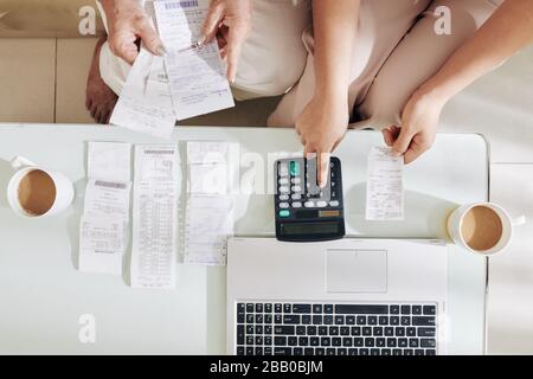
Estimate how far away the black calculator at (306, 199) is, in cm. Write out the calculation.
Edge pixels: (305, 157), (305, 242)
Physical span ≈ 15.8 cm
Span in the image = 242 - 157 = 85 px
Focal length ≈ 460 px
Distance from the camera = focal length × physical span / span in the image = 460 × 15.8 / 85 = 85.5 cm
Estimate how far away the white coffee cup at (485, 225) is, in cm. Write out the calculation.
Edge pixels: (446, 222), (523, 222)
Physical span ≈ 13.6 cm
Span in the image = 523 - 446 = 77 px
Distance from the camera = focal length × physical span / span in the image = 460 × 13.6 / 77 = 81.2 cm
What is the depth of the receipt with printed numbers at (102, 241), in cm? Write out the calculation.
Edge pixels: (102, 216), (102, 273)
Physical span ≈ 10.6 cm
Span in the image = 273 - 216 = 57 px
Distance from the camera = focal length × physical span / span in the image = 460 × 10.6 / 57 = 85.5 cm
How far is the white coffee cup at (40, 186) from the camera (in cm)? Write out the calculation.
Edge pixels: (6, 187), (74, 187)
Physical span ≈ 11.9 cm
Span in the image = 74 - 6 = 68 px
Distance from the camera = focal length × physical span / span in the image = 460 × 11.9 / 68 = 80.5 cm
